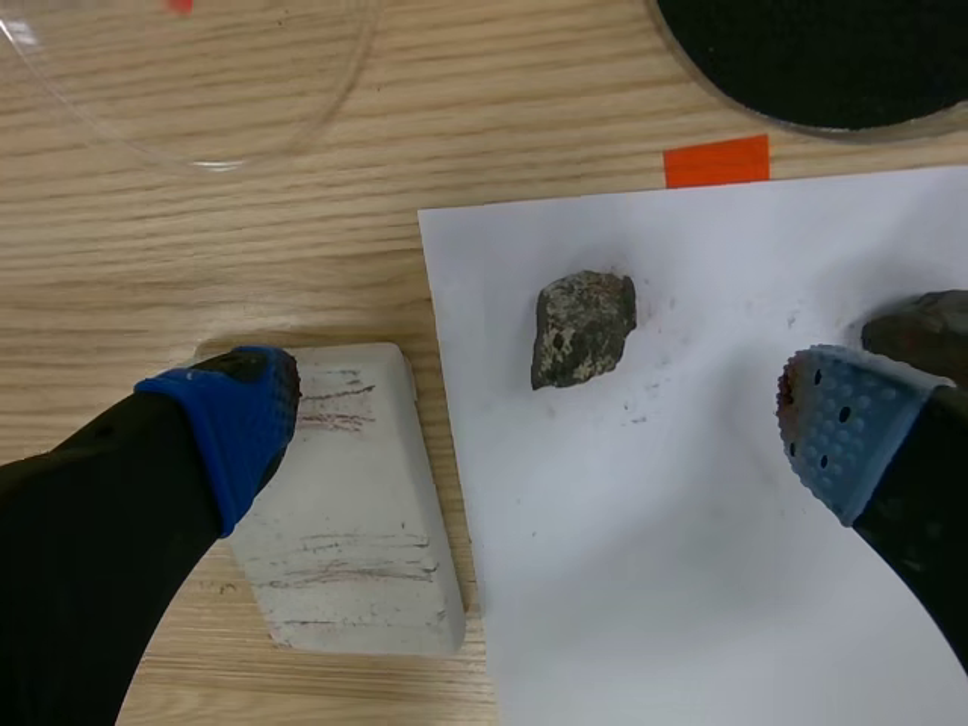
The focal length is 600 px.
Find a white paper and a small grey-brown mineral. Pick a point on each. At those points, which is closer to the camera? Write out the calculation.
White paper: pixel (670, 586), depth ≈ 17.2 cm
Small grey-brown mineral: pixel (586, 310), depth ≈ 12.1 cm
Depths: 12.1 < 17.2
Answer: small grey-brown mineral
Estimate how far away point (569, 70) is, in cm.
11.7
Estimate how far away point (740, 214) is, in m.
0.124
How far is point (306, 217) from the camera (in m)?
0.138
